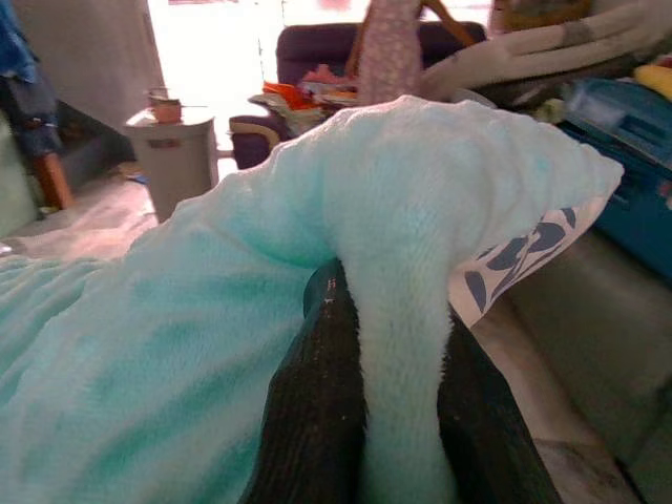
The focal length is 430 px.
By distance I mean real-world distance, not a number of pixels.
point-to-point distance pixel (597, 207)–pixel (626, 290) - 34.2 in.
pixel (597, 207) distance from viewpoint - 6.4 in.
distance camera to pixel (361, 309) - 2.6 in.
